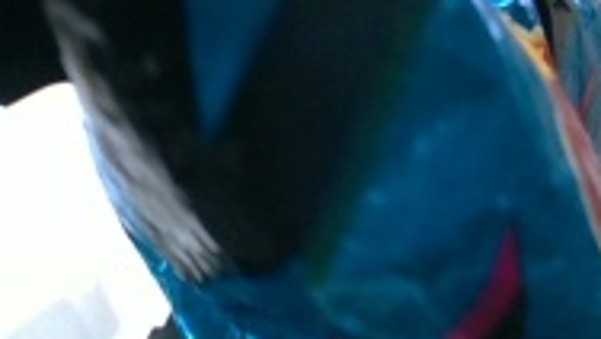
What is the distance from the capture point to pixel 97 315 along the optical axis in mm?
334

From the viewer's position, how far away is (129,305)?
0.33m

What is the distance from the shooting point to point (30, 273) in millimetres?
408

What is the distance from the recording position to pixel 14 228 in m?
0.45
